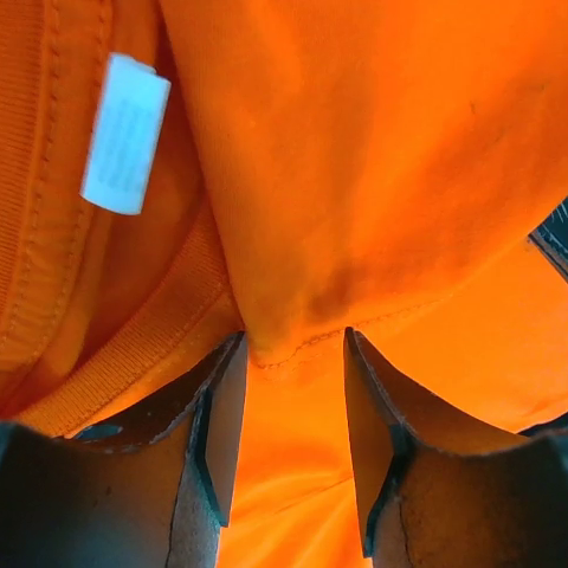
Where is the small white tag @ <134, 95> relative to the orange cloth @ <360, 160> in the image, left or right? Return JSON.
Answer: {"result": "left"}
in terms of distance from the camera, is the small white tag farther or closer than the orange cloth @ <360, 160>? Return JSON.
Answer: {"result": "closer"}
